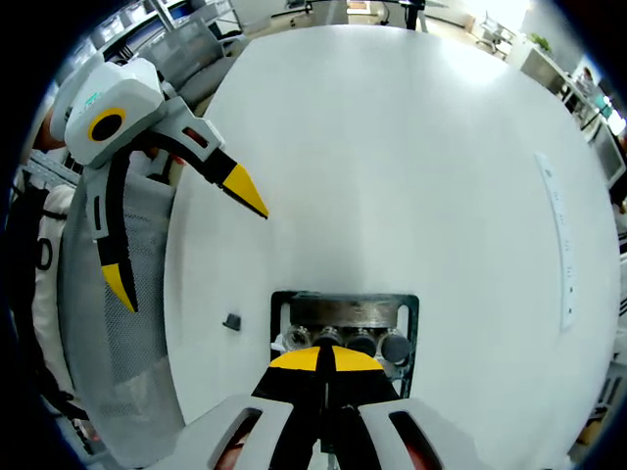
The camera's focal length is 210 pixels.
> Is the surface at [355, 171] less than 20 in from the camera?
Yes.
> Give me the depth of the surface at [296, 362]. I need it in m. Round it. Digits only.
0.09
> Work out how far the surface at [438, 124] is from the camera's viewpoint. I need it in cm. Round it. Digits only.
21
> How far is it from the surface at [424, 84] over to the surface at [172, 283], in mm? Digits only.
473
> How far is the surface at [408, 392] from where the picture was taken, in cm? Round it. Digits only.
16
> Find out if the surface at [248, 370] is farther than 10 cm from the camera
Yes.
